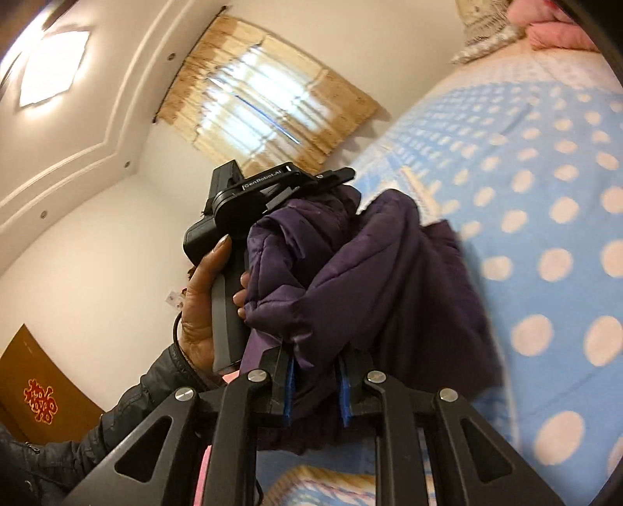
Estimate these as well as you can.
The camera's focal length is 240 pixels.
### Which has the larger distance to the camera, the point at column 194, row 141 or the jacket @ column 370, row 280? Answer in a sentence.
When the point at column 194, row 141 and the jacket @ column 370, row 280 are compared by camera distance, the farther is the point at column 194, row 141.

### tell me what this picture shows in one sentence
a person in a dark sleeve holds a black handheld device near a bundled purple garment beside a bed with blue polka-dot bedding, with gripper jaws in the foreground.

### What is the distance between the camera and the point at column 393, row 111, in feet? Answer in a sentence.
From the look of it, the point at column 393, row 111 is 5.4 ft from the camera.

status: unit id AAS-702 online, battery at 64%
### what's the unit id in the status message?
the unit id is AAS-702.

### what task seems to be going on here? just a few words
handling or folding a purple garment

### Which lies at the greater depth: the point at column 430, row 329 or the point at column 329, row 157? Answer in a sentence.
Comparing the point at column 329, row 157 and the point at column 430, row 329, the more distant object is the point at column 329, row 157.

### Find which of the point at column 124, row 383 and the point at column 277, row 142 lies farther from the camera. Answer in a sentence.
Of the pair the point at column 124, row 383 and the point at column 277, row 142, the one farther out is the point at column 277, row 142.

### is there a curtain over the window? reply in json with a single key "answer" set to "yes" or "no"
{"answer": "yes"}

